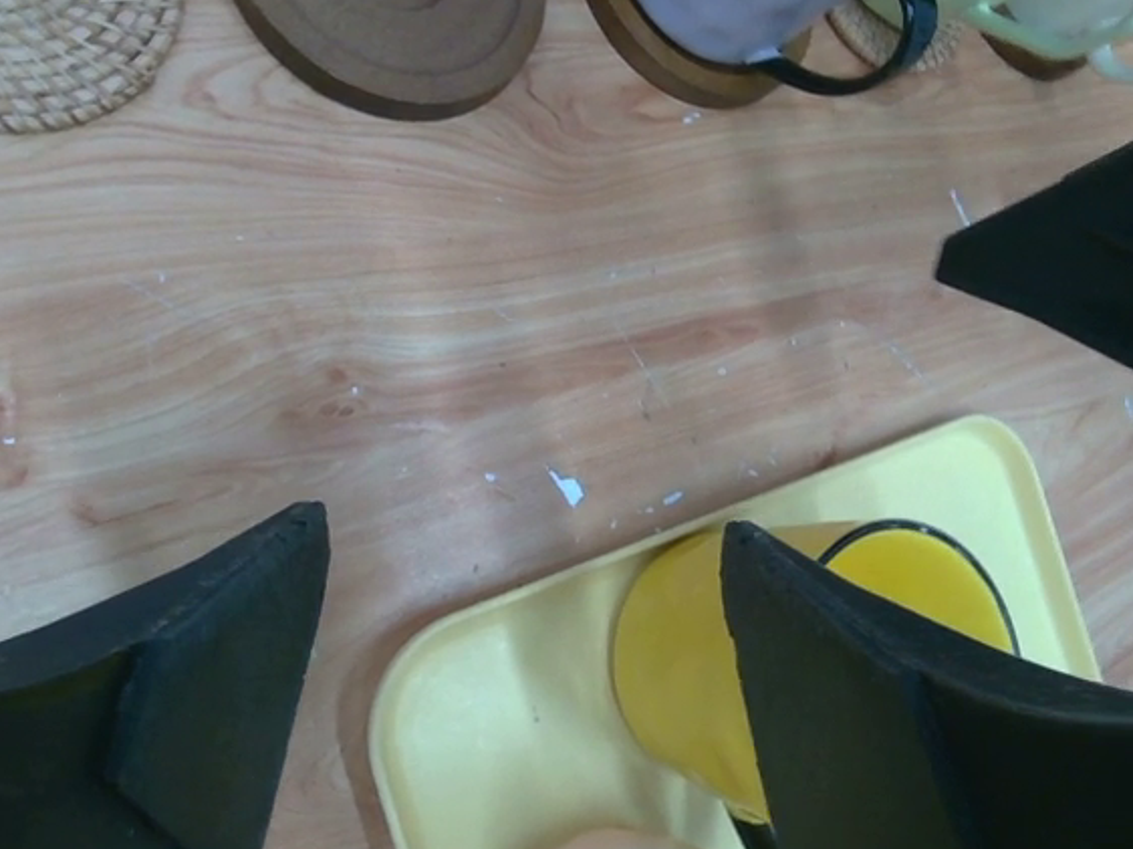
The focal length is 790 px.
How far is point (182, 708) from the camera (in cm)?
8.6
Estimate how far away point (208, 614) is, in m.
0.09
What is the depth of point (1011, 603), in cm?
34.1
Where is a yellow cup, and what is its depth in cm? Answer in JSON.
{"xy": [680, 696], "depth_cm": 22.3}
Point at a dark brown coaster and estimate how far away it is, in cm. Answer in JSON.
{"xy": [402, 29], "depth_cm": 25.6}
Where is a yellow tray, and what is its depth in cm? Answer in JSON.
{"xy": [505, 755], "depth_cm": 24.1}
